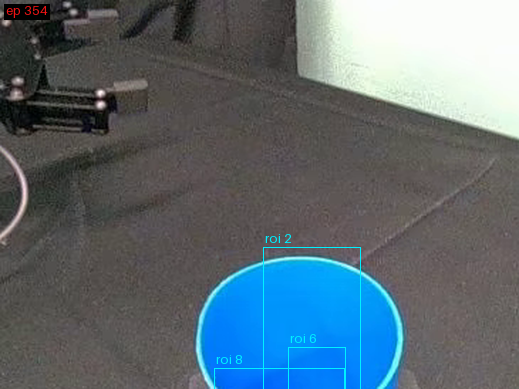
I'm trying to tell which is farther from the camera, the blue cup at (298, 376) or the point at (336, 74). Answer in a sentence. Of the blue cup at (298, 376) and the point at (336, 74), the camera is farther from the point at (336, 74).
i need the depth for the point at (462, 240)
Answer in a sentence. The point at (462, 240) lies at roughly 338mm from the camera.
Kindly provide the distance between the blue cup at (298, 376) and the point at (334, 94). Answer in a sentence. The point at (334, 94) lies at a distance from the blue cup at (298, 376) of about 415mm.
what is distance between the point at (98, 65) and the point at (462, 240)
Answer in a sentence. The distance separating the point at (98, 65) and the point at (462, 240) is roughly 530mm.
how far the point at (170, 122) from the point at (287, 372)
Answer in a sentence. The distance from the point at (170, 122) to the point at (287, 372) is 381mm.
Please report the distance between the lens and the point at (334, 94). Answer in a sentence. The point at (334, 94) sits 564mm from the camera.
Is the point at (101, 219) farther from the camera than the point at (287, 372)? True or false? true
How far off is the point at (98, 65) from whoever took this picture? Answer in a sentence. From where the picture was taken, the point at (98, 65) is about 711mm away.
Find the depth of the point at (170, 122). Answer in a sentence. From the viewpoint of this photo, the point at (170, 122) is 533mm away.
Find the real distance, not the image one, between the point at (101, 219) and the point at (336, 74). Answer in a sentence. Measured point to point, the point at (101, 219) and the point at (336, 74) are 651mm apart.
